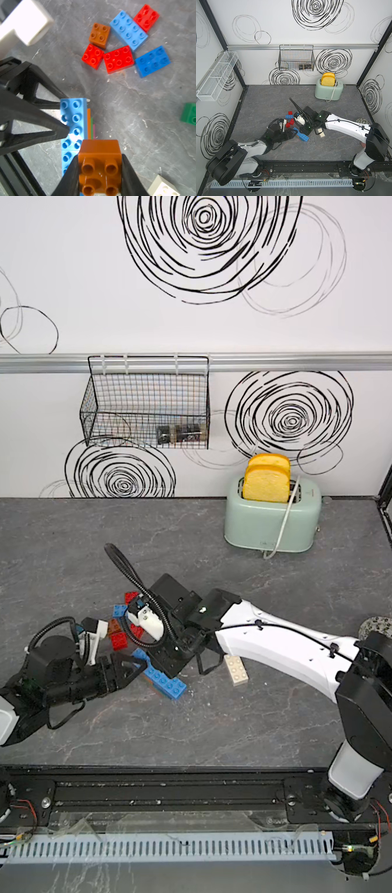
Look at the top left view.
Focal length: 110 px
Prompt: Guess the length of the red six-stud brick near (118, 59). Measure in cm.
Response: Looks like 4.8 cm.

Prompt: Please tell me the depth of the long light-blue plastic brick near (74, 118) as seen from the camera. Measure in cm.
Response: The camera is 14.0 cm from the long light-blue plastic brick near (74, 118).

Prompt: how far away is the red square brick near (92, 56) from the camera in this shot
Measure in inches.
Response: It's about 7.8 in away.

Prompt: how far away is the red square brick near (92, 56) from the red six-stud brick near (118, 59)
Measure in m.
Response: They're about 0.047 m apart.

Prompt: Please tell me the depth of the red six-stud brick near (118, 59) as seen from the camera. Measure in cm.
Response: 19.4 cm or so.

